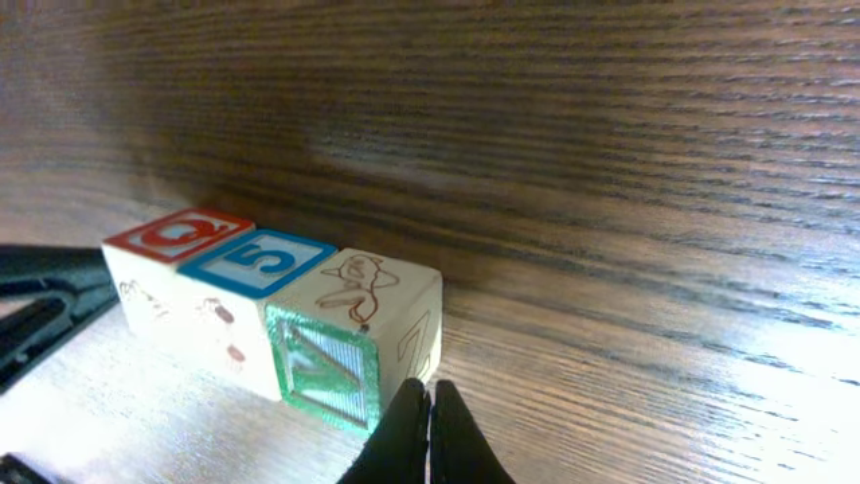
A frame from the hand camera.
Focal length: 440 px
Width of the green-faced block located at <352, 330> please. About 0.041 m.
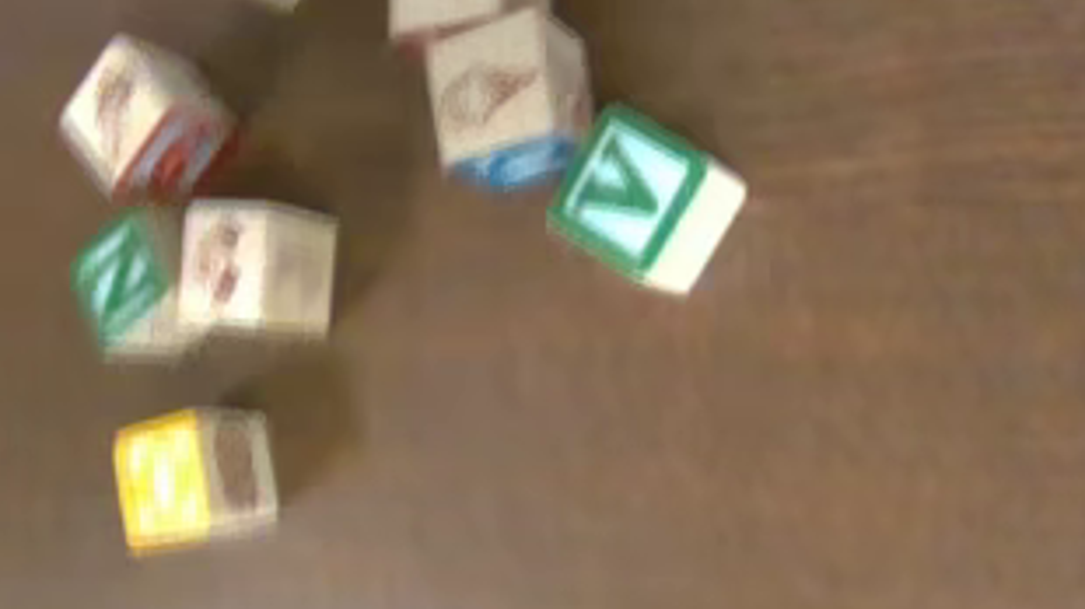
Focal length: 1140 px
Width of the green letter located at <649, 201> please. About 0.039 m.
